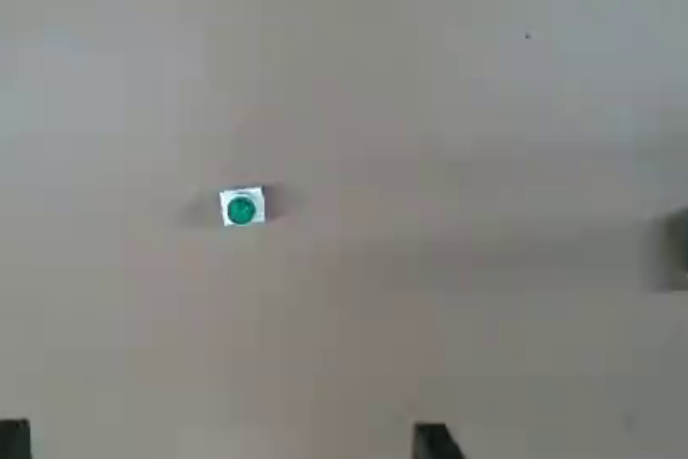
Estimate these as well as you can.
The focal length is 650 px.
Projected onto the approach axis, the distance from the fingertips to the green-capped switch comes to 16.0 in.
